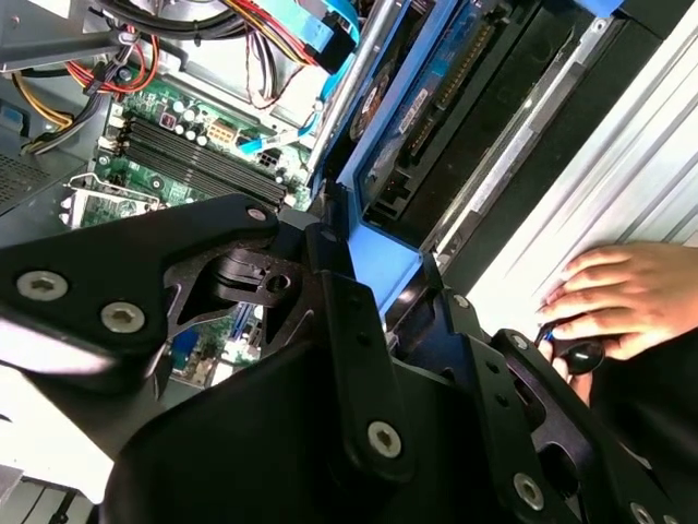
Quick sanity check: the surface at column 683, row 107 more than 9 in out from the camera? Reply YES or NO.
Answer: YES.
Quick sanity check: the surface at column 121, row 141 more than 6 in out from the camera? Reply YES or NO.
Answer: YES.
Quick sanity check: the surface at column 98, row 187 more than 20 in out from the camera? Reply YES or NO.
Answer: NO.
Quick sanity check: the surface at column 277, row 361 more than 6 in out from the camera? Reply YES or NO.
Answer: NO.
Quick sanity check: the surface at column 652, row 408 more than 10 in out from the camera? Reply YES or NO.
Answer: YES.
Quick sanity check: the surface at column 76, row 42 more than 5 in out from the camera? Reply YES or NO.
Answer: YES.
